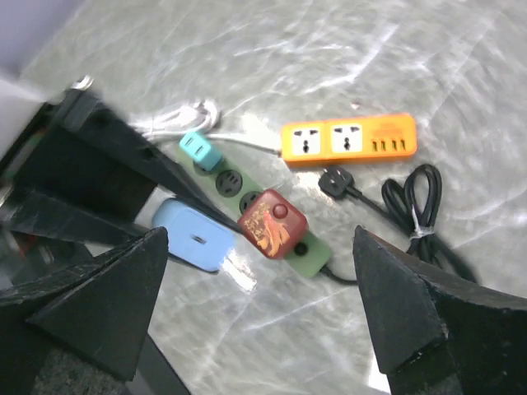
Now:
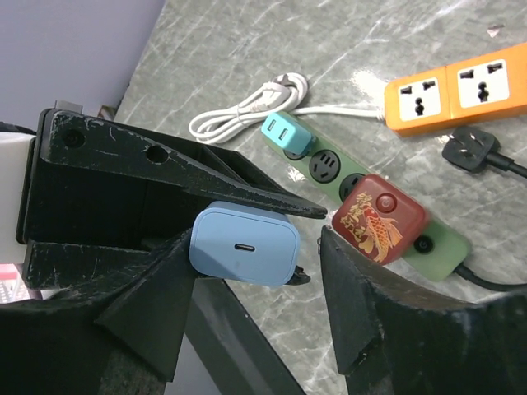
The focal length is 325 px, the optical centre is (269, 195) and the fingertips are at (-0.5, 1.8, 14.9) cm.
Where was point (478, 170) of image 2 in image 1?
[340, 198]
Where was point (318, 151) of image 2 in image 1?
[224, 170]
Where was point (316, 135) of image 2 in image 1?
[224, 157]
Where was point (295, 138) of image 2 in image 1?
[208, 156]
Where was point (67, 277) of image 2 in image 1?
[41, 224]
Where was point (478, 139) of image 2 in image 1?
[341, 175]
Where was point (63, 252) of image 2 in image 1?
[49, 204]
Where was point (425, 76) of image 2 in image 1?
[311, 125]
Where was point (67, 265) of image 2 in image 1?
[45, 214]
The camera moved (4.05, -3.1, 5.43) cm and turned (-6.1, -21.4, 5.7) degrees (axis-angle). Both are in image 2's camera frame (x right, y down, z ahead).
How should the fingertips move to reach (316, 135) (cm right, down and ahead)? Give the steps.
Same point in image 1: (224, 157)
Lens distortion: small
Without the rotation = (224, 157) rotated by (6.1, 21.4, -5.7) degrees = (342, 119)
Disparity in x = 342 - 316 = 26 px
Pixels from centre = 342 - 269 = 73 px
Depth = (focal length × move right - pixels from centre × move ahead) / disparity = (325 × 4.05 - 73 × 5.43) / 26 = (1316.25 - 396.39) / 26 = 919.86 / 26 = 35.4 cm
Right of the camera = (x - centre x) × depth / focal length = (316 - 269) × 35.4 / 325 = 5.1 cm
Down from the camera = (y - centre y) × depth / focal length = (135 - 195) × 35.4 / 325 = -6.5 cm
From the fingertips = (right, down, depth) - fingertips = (5.1, -6.5, 35.4) - (-0.5, 1.8, 14.9) = (5.6, -8.3, 20.5) cm
Between the fingers? no
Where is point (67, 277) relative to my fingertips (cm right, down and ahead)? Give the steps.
Same point in image 1: (41, 224)
Lens distortion: small
Without the rotation = (41, 224) rotated by (6.1, 21.4, -5.7) degrees = (192, 201)
Disparity in x = 192 - 67 = 125 px
Pixels from centre = 192 - 269 = -77 px
Depth = (focal length × move right - pixels from centre × move ahead) / disparity = (325 × 4.05 - (-77) × 5.43) / 125 = (1316.25 - (-418.11)) / 125 = 1734.36 / 125 = 13.9 cm
Right of the camera = (x - centre x) × depth / focal length = (67 - 269) × 13.9 / 325 = -8.6 cm
Down from the camera = (y - centre y) × depth / focal length = (277 - 195) × 13.9 / 325 = 3.5 cm
From the fingertips = (right, down, depth) - fingertips = (-8.6, 3.5, 13.9) - (-0.5, 1.8, 14.9) = (-8.1, 1.7, -1.0) cm
Between the fingers? no
